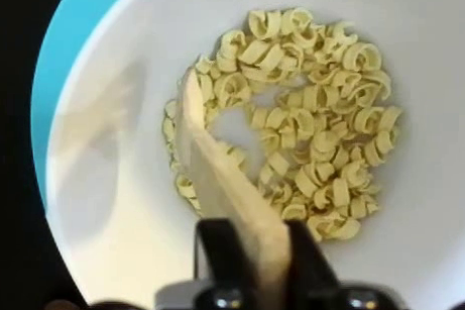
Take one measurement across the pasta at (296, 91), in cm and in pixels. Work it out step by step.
Actual span ≈ 15.1 cm
Opposite edges: (245, 26), (377, 194)
Span in the image = √((377 - 245)² + (194 - 26)²) = 214 px
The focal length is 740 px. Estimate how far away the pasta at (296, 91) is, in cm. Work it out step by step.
Depth = focal length × actual span / span in the image = 740 × 15.1 / 214 = 52.2 cm
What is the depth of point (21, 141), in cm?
55.6
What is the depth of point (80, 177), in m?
0.403
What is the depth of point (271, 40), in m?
0.498
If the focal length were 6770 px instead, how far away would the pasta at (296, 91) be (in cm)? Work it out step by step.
Depth = focal length × actual span / span in the image = 6770 × 15.1 / 214 = 477.7 cm
